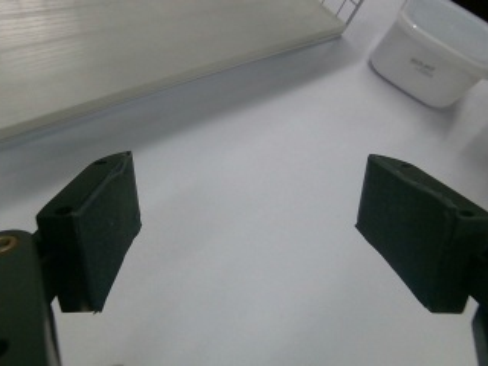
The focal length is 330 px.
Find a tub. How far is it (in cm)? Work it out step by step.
Location: (438, 49)
Opposite edges: (393, 24), (481, 80)
Size in pixels = sqrt((481 - 393)^2 + (80 - 24)^2) = 104 px
Actual size: about 10.5 cm
Distance = focal length * actual size / size in pixels = 330 * 10.5 / 104 = 33.3 cm
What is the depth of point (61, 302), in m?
0.079
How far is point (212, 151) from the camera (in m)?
0.255
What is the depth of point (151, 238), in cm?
20.4
